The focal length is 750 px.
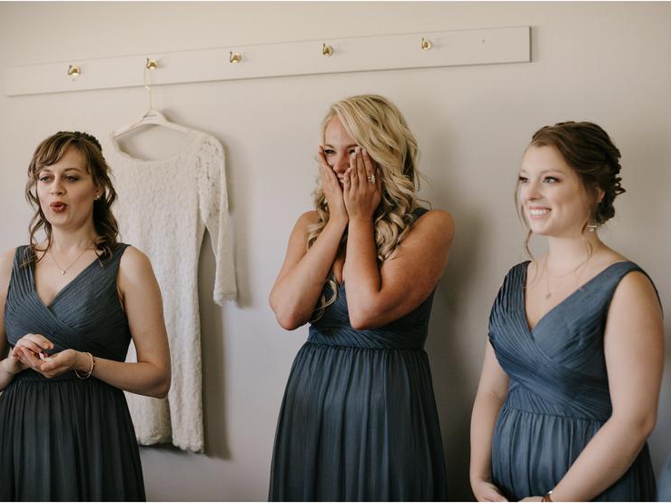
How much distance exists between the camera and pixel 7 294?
201 centimetres

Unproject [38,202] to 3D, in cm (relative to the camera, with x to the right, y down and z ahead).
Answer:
(-81, -14, 206)

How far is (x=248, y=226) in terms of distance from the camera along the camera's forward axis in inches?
101

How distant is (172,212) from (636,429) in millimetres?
1656

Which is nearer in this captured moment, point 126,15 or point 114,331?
point 114,331

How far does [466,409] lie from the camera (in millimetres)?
2362

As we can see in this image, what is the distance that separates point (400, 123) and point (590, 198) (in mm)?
602

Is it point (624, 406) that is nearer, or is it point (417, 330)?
point (624, 406)

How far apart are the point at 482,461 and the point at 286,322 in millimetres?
610

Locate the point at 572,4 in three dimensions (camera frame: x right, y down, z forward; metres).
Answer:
(0.70, -0.73, 2.21)

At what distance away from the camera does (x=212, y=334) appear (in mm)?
2650

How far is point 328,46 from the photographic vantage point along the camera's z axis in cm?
242

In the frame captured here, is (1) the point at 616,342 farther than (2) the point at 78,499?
No

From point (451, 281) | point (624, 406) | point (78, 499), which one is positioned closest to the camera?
point (624, 406)

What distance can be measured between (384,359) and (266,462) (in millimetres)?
825

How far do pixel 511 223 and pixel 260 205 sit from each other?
839mm

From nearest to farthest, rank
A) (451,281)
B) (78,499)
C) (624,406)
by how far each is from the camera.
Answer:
(624,406) < (78,499) < (451,281)

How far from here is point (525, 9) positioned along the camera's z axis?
2.26 meters

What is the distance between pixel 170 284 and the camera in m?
2.60

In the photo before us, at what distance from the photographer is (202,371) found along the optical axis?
2.64 meters

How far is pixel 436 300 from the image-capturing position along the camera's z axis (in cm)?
238

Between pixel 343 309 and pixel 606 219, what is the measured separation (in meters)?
0.69

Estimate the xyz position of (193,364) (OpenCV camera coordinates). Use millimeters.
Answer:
(-484, 386, 2569)
